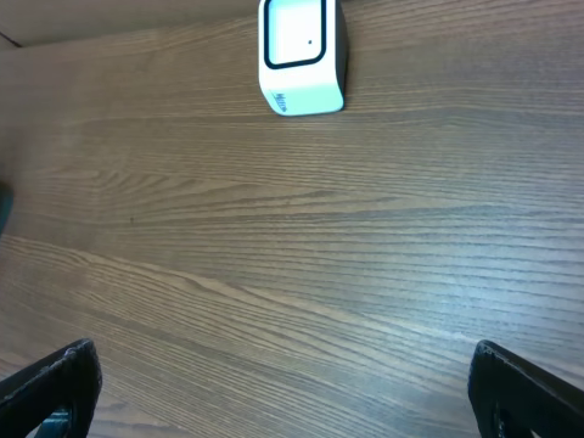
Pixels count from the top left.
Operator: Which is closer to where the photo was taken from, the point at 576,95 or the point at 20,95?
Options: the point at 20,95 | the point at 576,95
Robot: the point at 576,95
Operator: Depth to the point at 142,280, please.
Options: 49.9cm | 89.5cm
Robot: 49.9cm
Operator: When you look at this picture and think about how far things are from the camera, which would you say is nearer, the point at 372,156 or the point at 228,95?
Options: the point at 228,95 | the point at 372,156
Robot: the point at 372,156
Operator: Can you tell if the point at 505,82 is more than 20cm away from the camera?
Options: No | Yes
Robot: Yes
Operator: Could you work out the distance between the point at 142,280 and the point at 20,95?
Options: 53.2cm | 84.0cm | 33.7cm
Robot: 53.2cm
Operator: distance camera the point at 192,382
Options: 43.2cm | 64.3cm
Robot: 43.2cm
